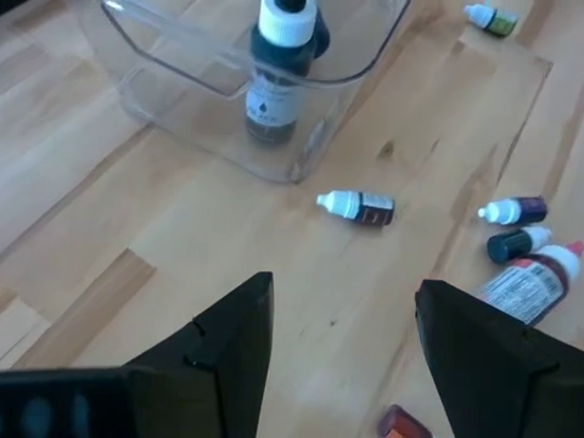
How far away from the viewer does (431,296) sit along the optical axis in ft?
0.306

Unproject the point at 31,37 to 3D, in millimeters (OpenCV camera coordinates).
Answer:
(-182, -127, 284)

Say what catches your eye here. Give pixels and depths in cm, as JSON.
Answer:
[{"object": "small white-capped bottle", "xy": [358, 207], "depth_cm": 24.7}, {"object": "white cap", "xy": [287, 26], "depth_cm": 19.2}, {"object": "table", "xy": [346, 329], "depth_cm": 23.0}]

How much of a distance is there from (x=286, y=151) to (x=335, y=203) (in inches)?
2.17

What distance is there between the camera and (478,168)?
29.4 centimetres

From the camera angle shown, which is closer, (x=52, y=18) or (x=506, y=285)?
(x=506, y=285)

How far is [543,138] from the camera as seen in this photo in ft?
1.042

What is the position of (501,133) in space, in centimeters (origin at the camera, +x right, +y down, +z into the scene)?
(17.2, -7.0, 31.3)

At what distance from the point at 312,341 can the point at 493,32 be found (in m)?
0.334

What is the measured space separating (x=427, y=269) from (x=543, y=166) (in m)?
0.146

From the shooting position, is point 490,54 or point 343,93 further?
point 490,54

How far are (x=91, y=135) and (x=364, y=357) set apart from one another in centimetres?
21.9

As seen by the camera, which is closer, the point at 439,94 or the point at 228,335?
the point at 228,335

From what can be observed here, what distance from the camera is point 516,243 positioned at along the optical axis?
0.251m

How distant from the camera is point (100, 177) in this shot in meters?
0.248

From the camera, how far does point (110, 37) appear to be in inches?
11.60

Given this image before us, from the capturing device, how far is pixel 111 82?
27.8 cm

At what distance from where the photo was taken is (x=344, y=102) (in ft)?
0.992
